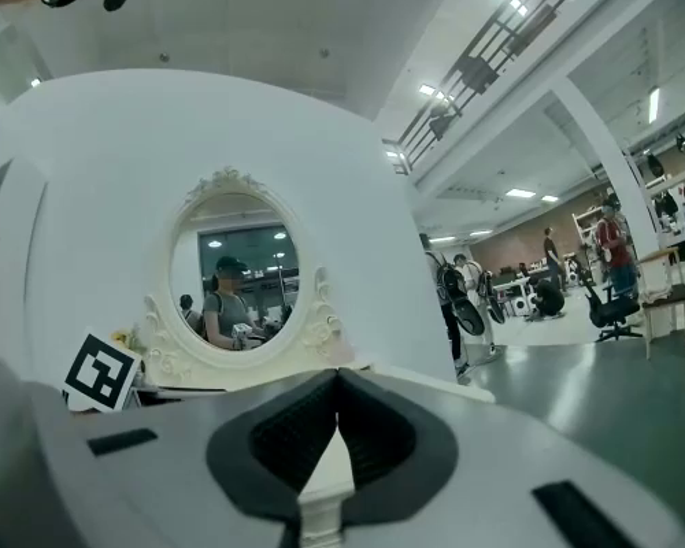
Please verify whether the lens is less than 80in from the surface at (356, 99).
nope

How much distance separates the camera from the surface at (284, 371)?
around 608mm

